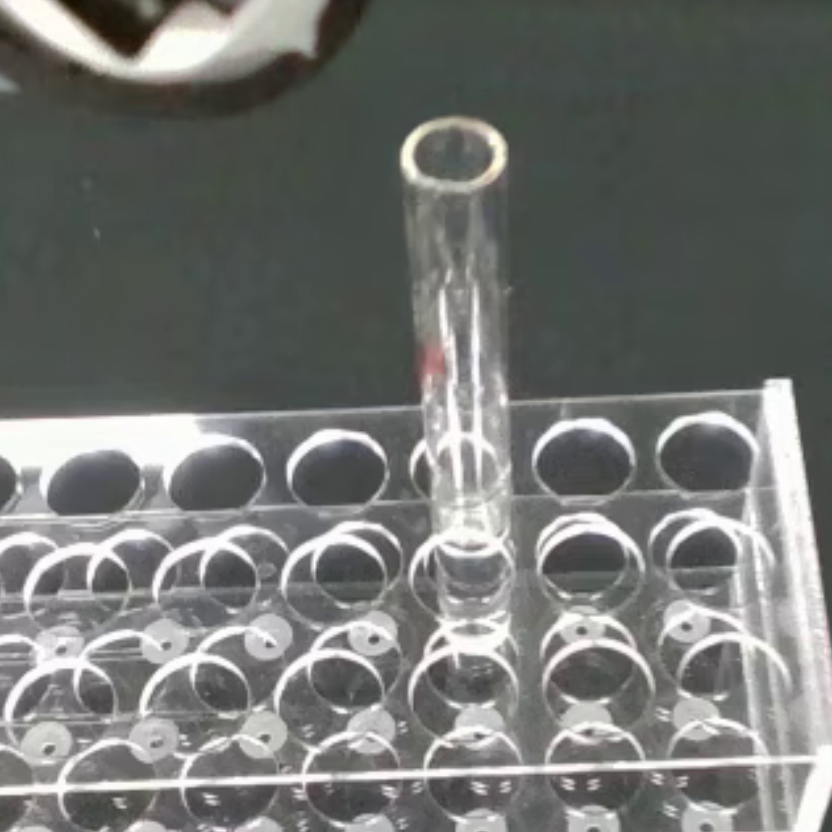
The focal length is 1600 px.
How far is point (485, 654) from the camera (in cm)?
31.6
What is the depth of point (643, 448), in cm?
31.2
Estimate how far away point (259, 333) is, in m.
0.42
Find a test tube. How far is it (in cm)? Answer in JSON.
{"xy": [454, 161], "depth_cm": 25.5}
